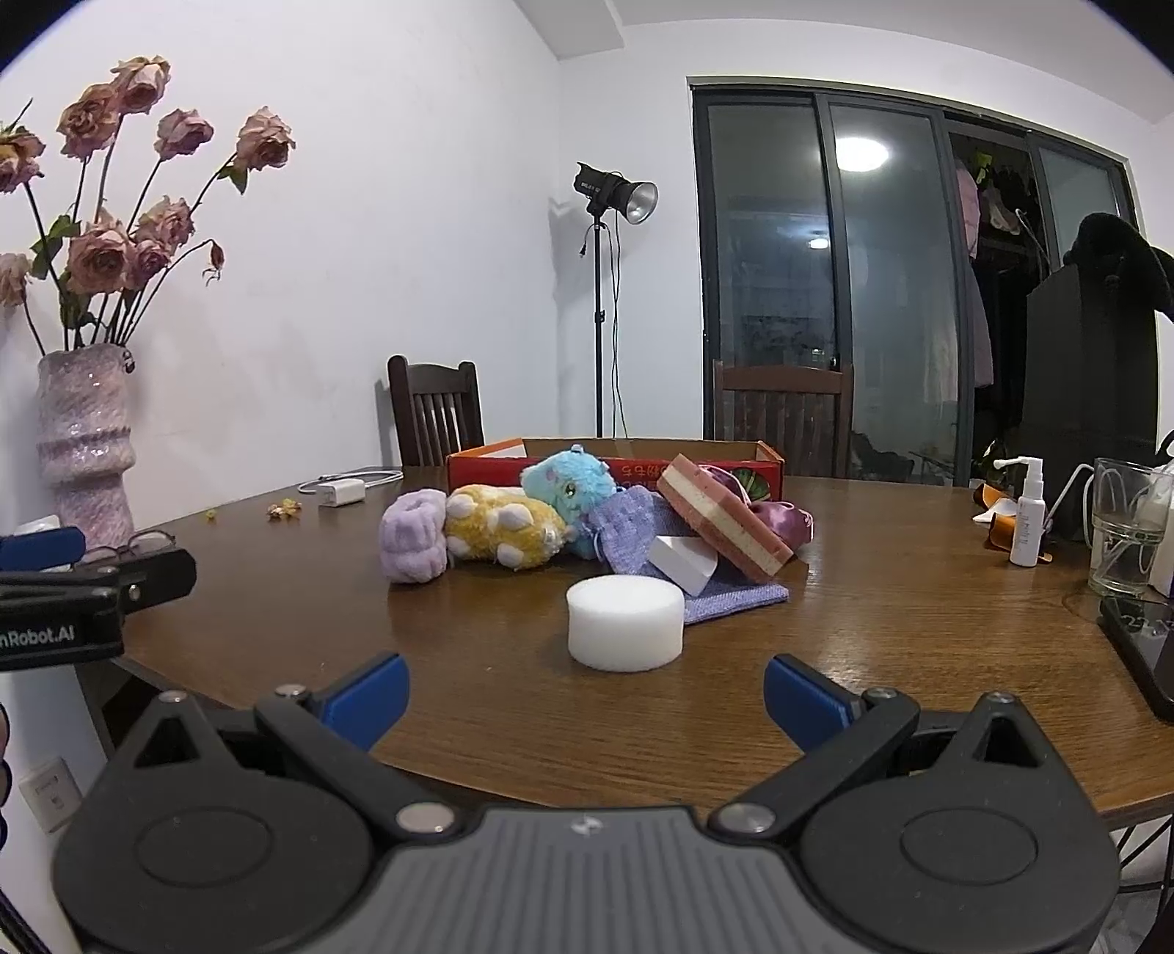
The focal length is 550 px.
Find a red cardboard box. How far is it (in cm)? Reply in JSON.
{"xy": [475, 468], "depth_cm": 52.2}
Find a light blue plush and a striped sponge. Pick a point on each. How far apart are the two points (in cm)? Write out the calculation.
Light blue plush: pixel (572, 481), depth ≈ 42.1 cm
Striped sponge: pixel (723, 521), depth ≈ 32.8 cm
Offset in the image plane ≈ 10.0 cm
Depth offset = 42.1 - 32.8 = 9.3 cm
Total distance = √(offset in the image plane² + depth offset²) = √(10.0² + 9.3²) = 13.7 cm
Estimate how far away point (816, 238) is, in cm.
192.9
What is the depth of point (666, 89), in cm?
179.7
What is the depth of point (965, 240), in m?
1.678
